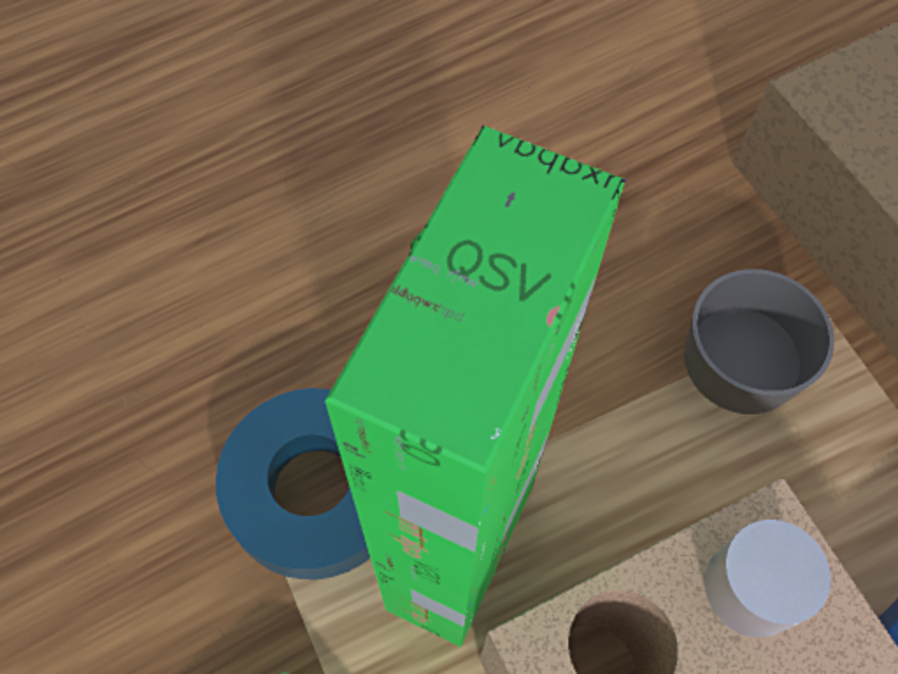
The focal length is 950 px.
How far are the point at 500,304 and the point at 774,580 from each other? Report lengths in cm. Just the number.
15
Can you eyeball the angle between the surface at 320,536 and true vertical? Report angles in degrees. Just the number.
90
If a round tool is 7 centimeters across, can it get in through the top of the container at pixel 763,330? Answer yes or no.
no
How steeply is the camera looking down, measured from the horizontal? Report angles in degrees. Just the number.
64
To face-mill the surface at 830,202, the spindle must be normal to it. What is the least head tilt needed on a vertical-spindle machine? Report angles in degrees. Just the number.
90
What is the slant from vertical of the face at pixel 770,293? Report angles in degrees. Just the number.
6
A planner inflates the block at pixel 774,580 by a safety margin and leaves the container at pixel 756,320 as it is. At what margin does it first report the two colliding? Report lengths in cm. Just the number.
5
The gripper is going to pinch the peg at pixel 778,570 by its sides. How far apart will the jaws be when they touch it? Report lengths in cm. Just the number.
3
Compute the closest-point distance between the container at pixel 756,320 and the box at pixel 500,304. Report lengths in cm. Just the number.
8
